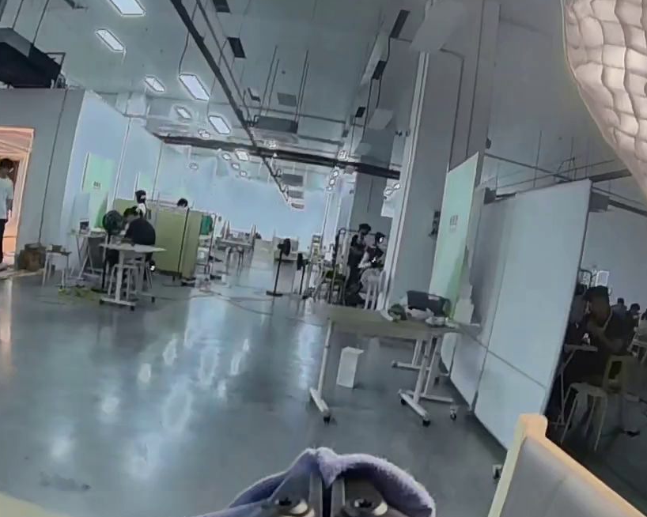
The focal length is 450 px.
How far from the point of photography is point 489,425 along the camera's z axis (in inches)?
118.69

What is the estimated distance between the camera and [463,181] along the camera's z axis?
4.001 meters

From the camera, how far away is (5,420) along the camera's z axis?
193.5cm

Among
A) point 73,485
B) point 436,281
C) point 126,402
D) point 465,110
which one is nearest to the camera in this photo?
point 73,485

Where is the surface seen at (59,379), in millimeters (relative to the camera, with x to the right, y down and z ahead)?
(-1815, 808, 2680)

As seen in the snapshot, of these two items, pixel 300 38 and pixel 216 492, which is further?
pixel 300 38

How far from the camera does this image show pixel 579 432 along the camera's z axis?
343.3 centimetres

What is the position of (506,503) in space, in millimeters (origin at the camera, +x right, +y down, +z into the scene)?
(397, 523, 824)

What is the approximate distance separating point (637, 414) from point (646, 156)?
4.901m

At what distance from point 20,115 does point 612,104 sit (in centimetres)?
788.2

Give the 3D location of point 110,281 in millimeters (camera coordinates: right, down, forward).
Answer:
(-2789, 276, 5482)

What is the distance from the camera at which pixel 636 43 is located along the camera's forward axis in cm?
61.9

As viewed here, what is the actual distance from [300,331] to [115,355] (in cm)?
243.2

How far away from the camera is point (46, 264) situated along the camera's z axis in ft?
18.722

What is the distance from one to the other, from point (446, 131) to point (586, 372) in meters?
3.687

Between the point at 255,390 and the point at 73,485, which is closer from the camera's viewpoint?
the point at 73,485

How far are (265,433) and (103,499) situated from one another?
1.157 metres

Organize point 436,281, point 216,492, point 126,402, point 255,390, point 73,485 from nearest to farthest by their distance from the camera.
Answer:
point 73,485 < point 216,492 < point 126,402 < point 255,390 < point 436,281

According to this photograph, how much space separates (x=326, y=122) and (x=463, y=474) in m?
6.228

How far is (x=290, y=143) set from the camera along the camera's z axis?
7.204 m

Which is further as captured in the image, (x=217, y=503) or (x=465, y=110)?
(x=465, y=110)

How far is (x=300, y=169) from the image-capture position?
707.9 centimetres

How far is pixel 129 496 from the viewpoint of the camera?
1610mm
